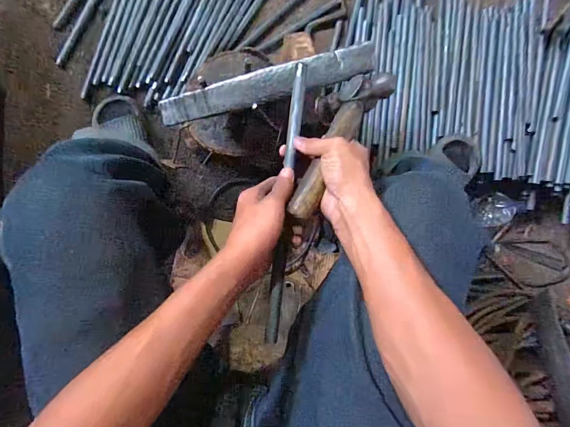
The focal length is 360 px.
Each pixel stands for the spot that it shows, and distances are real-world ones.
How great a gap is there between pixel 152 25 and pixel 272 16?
267mm

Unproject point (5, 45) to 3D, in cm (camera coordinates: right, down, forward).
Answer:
(-58.6, -35.3, 74.6)

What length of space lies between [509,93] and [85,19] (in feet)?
3.053

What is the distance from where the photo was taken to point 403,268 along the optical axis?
0.328 meters

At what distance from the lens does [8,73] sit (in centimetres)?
74.9

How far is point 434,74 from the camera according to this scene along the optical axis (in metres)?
0.799

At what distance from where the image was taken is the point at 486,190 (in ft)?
2.687

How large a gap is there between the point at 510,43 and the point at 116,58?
858 millimetres

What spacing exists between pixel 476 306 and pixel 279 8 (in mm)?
829

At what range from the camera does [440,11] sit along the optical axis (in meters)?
0.795

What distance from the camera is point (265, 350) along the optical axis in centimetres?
58.6

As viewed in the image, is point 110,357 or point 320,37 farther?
point 320,37

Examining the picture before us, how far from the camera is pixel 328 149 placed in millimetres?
386

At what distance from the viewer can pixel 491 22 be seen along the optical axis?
0.788m

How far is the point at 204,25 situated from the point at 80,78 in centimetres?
29.5

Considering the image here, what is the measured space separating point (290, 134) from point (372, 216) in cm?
14.9

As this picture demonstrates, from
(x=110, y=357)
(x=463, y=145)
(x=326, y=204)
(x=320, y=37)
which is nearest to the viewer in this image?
(x=110, y=357)

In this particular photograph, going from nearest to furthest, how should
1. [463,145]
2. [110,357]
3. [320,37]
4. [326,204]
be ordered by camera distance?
[110,357], [326,204], [463,145], [320,37]

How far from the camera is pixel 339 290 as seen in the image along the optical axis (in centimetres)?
44.5

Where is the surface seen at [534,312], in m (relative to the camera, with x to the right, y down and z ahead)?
(0.540, 0.216, 0.772)

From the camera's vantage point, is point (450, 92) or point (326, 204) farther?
point (450, 92)

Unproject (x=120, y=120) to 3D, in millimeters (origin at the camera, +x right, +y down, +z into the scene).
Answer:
(-350, -197, 757)

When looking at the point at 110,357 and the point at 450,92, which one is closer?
the point at 110,357
